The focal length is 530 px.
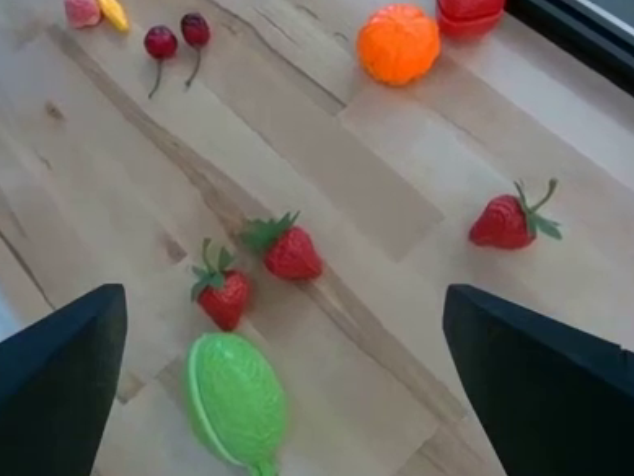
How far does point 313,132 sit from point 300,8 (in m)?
0.10

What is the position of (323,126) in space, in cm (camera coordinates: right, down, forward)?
(0.3, -7.5, 35.5)

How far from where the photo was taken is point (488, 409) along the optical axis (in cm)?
9.8

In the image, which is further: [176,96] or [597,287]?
[176,96]

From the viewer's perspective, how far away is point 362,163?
34.7 cm

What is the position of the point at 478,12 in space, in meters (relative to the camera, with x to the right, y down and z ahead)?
(0.101, -0.143, 0.343)

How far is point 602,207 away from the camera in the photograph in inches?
13.19

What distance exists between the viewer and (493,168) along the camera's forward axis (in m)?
0.34

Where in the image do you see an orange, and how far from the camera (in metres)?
[398,44], 0.334 metres

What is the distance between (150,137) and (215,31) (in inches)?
3.76

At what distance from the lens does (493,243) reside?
319mm

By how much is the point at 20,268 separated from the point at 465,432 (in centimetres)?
28.9

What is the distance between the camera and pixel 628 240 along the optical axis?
1.078ft

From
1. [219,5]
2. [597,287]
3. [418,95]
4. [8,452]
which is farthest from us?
[219,5]

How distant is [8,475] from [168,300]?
0.887 ft

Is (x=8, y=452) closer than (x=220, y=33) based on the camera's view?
Yes

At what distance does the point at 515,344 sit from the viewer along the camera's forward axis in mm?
90

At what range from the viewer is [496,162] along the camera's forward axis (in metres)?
0.34
